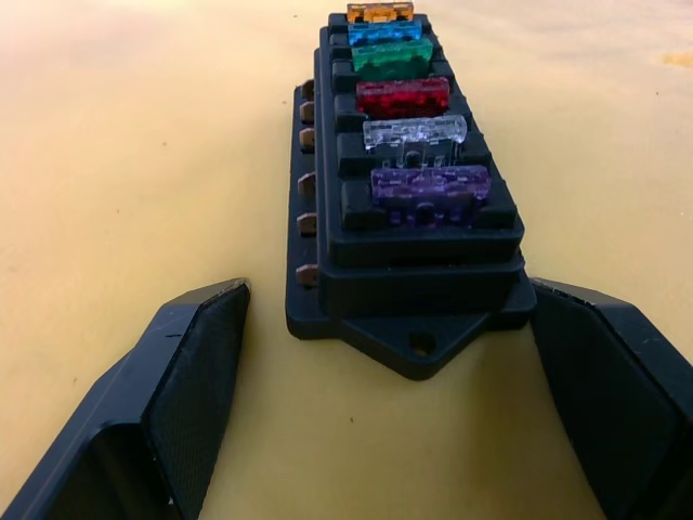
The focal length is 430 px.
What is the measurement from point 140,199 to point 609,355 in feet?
0.409

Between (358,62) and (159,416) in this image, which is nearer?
(159,416)

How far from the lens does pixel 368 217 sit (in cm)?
8.2

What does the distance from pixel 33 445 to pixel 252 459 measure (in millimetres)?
44

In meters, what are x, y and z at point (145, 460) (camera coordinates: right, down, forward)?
(-0.028, 0.028, 0.058)

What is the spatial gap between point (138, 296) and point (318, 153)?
0.058m

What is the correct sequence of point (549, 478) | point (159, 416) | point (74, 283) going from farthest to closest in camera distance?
point (74, 283)
point (549, 478)
point (159, 416)

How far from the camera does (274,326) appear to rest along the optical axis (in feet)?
0.326

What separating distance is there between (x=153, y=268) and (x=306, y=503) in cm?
7.0

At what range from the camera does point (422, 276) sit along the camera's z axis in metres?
0.084

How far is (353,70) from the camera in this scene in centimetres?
11.8

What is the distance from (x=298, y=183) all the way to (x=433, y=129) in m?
0.039

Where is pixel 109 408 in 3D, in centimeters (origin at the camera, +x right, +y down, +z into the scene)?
(-3.2, 2.0, 5.7)

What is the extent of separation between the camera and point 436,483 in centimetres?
7.9

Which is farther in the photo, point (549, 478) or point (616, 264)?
point (616, 264)

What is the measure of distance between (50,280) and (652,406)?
0.130m

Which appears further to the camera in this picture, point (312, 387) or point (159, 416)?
point (312, 387)

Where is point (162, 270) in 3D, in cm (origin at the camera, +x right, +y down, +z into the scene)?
(-4.8, 0.3, 11.1)

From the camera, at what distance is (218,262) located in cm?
11.3

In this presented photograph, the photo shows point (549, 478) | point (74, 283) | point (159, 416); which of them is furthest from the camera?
point (74, 283)

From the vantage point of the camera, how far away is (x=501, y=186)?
0.290ft

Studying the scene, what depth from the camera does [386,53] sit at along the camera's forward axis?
4.63 inches

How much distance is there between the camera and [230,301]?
88mm
